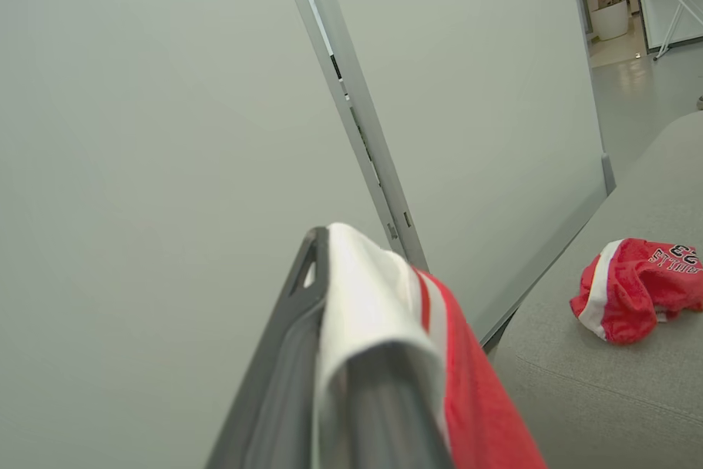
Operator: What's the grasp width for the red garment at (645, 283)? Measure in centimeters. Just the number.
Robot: 12.0
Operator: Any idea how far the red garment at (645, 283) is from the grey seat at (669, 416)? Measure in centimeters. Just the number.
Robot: 15.4
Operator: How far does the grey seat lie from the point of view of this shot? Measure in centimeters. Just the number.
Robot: 40.2
